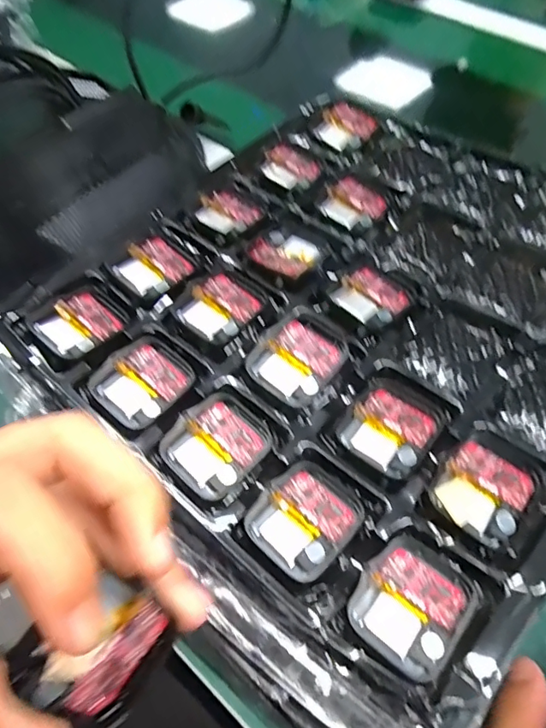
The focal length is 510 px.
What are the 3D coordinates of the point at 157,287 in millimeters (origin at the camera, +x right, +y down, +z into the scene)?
(-61, -40, 269)

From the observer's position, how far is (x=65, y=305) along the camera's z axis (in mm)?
258

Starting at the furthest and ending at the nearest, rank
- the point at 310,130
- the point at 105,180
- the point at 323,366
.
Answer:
the point at 105,180 > the point at 310,130 > the point at 323,366

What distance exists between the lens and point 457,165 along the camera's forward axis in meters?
0.333

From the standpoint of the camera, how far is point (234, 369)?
24.7 cm

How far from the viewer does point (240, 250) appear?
28.4 cm

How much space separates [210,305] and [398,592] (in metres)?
0.158

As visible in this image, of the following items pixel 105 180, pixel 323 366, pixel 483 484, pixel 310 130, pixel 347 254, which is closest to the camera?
pixel 483 484

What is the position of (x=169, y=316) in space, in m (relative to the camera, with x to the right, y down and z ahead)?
(-0.053, -0.024, 0.260)

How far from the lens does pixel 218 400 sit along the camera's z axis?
23.2 cm

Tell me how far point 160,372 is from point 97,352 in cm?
3.2

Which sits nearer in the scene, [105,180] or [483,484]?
[483,484]

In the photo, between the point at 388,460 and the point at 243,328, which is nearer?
the point at 388,460

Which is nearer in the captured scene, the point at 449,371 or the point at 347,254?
the point at 449,371

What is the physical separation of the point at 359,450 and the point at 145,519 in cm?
11.2

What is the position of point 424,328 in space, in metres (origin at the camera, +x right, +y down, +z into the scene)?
(0.077, -0.018, 0.266)

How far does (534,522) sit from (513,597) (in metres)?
0.032

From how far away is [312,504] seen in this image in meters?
0.212

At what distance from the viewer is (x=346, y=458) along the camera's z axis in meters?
0.220

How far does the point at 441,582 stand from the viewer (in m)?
0.193

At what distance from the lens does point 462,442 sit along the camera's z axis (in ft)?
0.717

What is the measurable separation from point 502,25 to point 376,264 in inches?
22.91

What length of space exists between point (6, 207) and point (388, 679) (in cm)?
37.4
